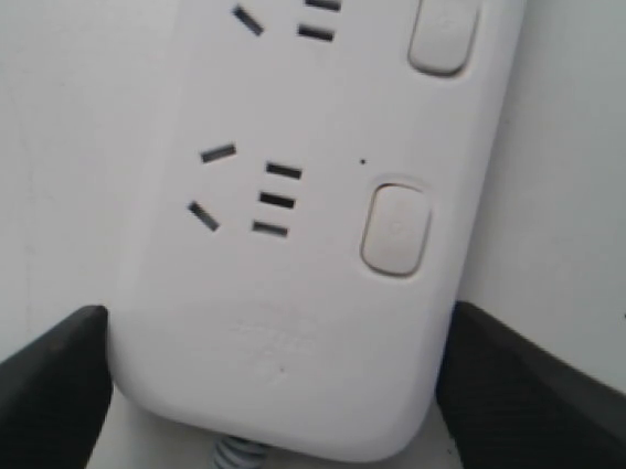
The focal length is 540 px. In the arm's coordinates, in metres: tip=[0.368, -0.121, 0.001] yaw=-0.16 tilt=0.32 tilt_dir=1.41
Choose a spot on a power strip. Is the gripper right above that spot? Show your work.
Power strip: at (296, 289)
Where the gripper would land: (278, 365)
Error right in the picture ≈ 0.004 m
Error up in the picture ≈ 0.018 m
Picture right, in the arm's axes = (cos(yaw), sin(yaw)) = (cos(-0.16), sin(-0.16)) = (0.987, -0.159)
Picture up, in the arm's axes = (-sin(yaw), cos(yaw)) = (0.159, 0.987)
Move = error right × picture right + error up × picture up = 0.004 × (0.987, -0.159) + 0.018 × (0.159, 0.987) = (0.007, 0.017) m
New position = tip + move = (0.368, -0.121) + (0.007, 0.017) = (0.375, -0.104) m
Distance to move = √(0.007² + 0.017²) = 0.018 m
Lined up (within 0.02 m)? 0.018 < 0.02, so yes
